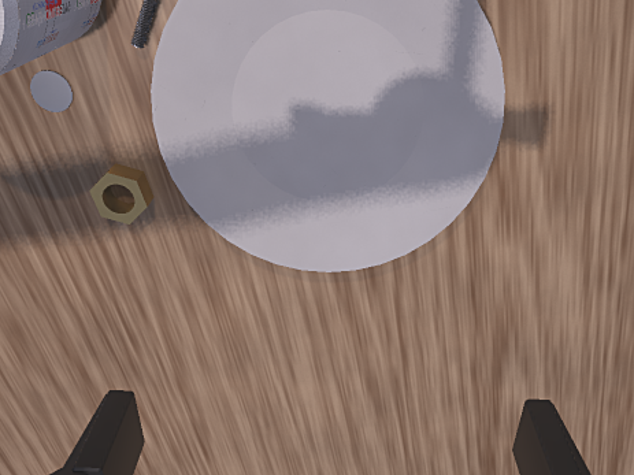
* **estimated depth of point (167, 54):** 34.3cm
* **3D distance between point (525, 111) and the plate located at (327, 100):** 12.2cm
* **point (386, 278) to the nut located at (117, 206) straight line:** 19.2cm
* **camera range to point (525, 111):** 37.1cm
* **distance from camera to the coin located at (51, 91):** 37.2cm
* **farther of the plate located at (327, 100) and point (203, 299):** point (203, 299)
* **distance the coin located at (51, 91) to point (167, 54):** 8.4cm
* **est. distance point (188, 252) to point (203, 299):** 4.0cm
